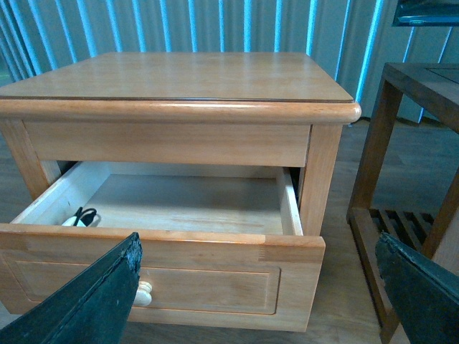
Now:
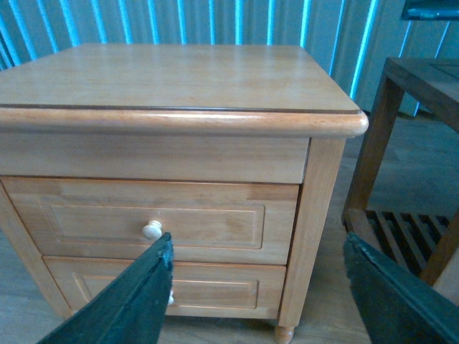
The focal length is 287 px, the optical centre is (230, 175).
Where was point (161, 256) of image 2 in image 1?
on the gripper
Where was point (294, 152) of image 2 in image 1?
[297, 138]
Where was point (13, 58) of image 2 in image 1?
[35, 69]
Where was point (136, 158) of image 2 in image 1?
[160, 143]
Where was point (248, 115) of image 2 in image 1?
[257, 105]
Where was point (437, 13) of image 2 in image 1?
[425, 20]
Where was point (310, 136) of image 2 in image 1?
[311, 123]
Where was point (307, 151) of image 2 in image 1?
[308, 137]
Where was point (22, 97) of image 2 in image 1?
[65, 91]
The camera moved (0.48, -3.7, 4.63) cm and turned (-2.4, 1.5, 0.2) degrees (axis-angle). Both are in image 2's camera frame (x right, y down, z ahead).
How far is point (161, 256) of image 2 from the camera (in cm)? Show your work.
Match in image 1: it moves with the camera, so can't triangulate
Depth ~ 8.5 cm
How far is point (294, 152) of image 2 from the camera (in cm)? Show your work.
Match in image 1: (297, 138)
Lens distortion: small
With the camera's turn undone = (297, 138) rotated by (2.4, -1.5, -0.2) degrees = (289, 126)
Parallax in y = 126 - 152 = -26 px
Pixels from centre = 126 - 175 = -49 px
Depth = (focal length * move down - pixels from centre * move ahead) / parallax = (287 * (-3.7) - (-49) * 4.63) / (-26) = (-1061.9 - (-226.87)) / (-26) = -835.03 / (-26) = 32.1 cm
